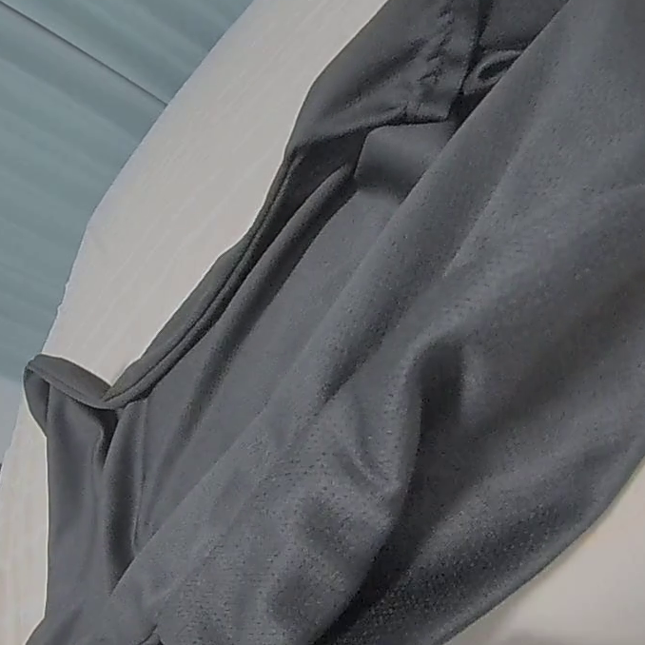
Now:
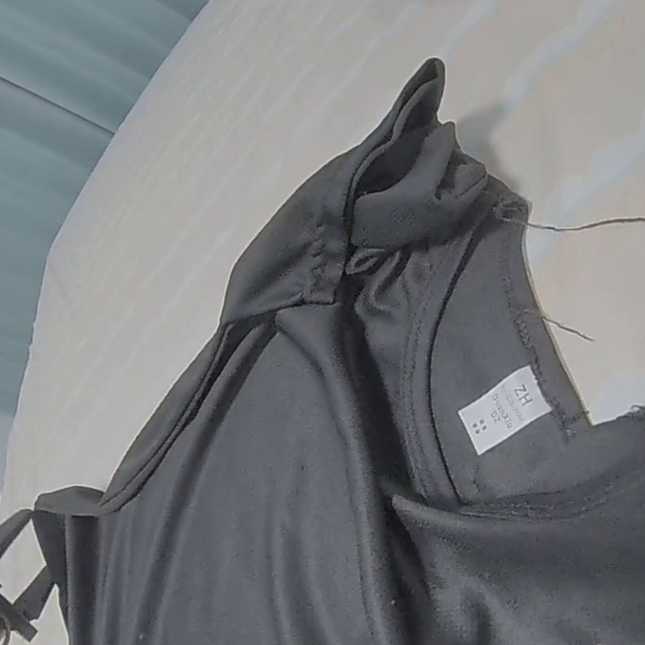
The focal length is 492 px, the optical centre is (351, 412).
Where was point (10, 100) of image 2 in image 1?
[67, 61]
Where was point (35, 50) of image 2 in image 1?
[97, 13]
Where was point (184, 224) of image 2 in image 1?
[240, 134]
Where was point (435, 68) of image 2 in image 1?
out of view
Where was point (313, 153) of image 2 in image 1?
hidden
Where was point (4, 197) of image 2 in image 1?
[50, 160]
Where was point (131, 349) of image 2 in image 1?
[163, 264]
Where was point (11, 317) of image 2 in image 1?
[45, 286]
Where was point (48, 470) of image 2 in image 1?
hidden
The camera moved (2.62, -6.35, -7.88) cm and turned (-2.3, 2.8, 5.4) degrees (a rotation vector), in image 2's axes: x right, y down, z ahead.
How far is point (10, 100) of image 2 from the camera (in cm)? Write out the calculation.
In image 1: (67, 61)
Lens distortion: too large to triangulate
Depth ≈ 112.5 cm
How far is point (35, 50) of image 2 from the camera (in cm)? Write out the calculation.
In image 1: (97, 13)
Lens distortion: too large to triangulate
Depth ≈ 104.1 cm
